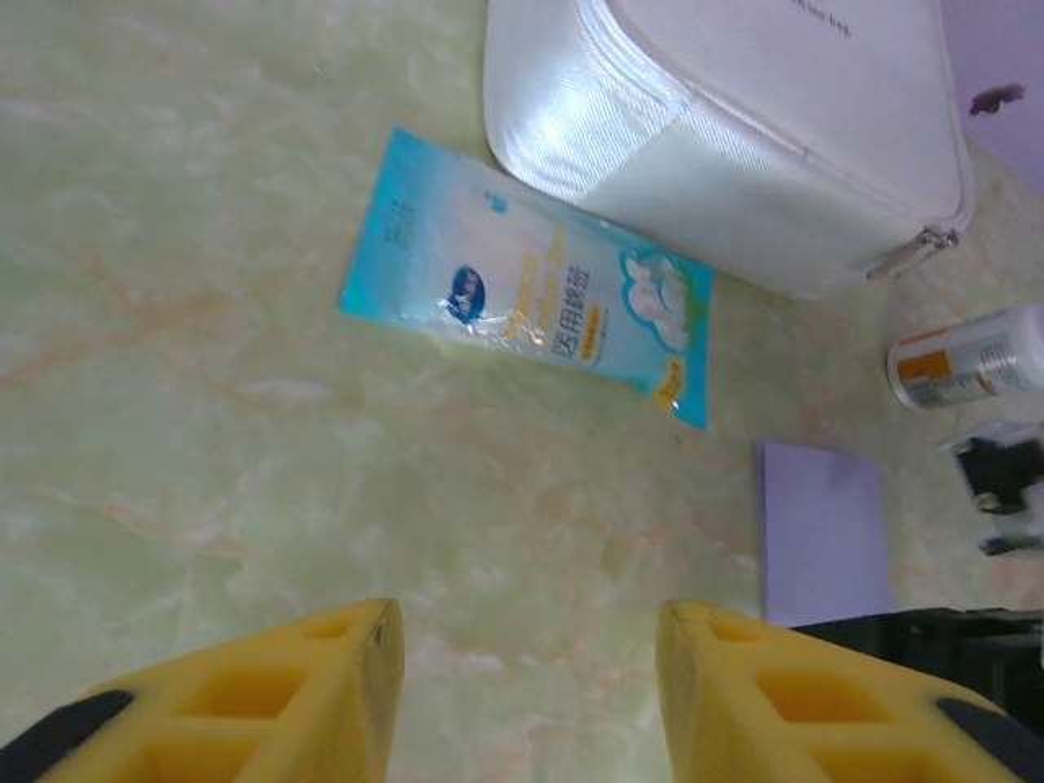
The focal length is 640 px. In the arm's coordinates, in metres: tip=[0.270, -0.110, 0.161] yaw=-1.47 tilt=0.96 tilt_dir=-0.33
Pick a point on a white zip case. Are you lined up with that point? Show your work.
White zip case: pixel (777, 139)
Where the gripper would land if lowered straight down: (305, 597)
Error right in the picture: about 0.147 m
Error up in the picture: about 0.186 m
Picture right, in the arm's axes = (cos(yaw), sin(yaw)) = (cos(-1.47), sin(-1.47)) = (0.101, -0.995)
Picture up, in the arm's axes = (-sin(yaw), cos(yaw)) = (0.995, 0.101)
Move = error right * picture right + error up * picture up = 0.147 * (0.101, -0.995) + 0.186 * (0.995, 0.101) = (0.200, -0.127) m
Target = tip + move = (0.270, -0.110) + (0.200, -0.127) = (0.470, -0.237) m
Distance to move = sqrt(0.200^2 + (-0.127)^2) = 0.237 m
Lined up (within 0.02 m)? 0.237 >= 0.02, so no
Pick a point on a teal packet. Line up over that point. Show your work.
Teal packet: pixel (468, 256)
Where the gripper would land if lowered straight down: (305, 597)
Error right in the picture: about 0.046 m
Error up in the picture: about 0.137 m
Picture right, in the arm's axes = (cos(yaw), sin(yaw)) = (cos(-1.47), sin(-1.47)) = (0.101, -0.995)
Picture up, in the arm's axes = (-sin(yaw), cos(yaw)) = (0.995, 0.101)
Move = error right * picture right + error up * picture up = 0.046 * (0.101, -0.995) + 0.137 * (0.995, 0.101) = (0.141, -0.032) m
Target = tip + move = (0.270, -0.110) + (0.141, -0.032) = (0.411, -0.142) m
Distance to move = sqrt(0.141^2 + (-0.032)^2) = 0.145 m
Lined up before the move (within 0.02 m)? 0.145 >= 0.02, so no
